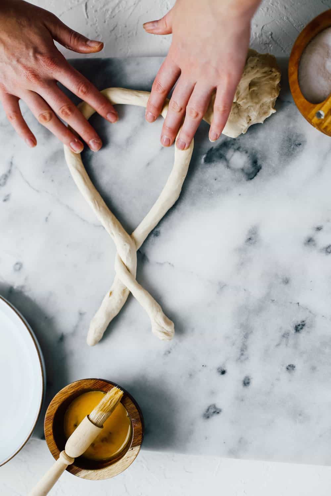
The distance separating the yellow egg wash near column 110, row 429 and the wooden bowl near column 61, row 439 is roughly 0.056 m.
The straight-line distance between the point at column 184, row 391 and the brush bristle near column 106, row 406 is 0.102 m.
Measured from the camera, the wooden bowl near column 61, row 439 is 0.548 m away.
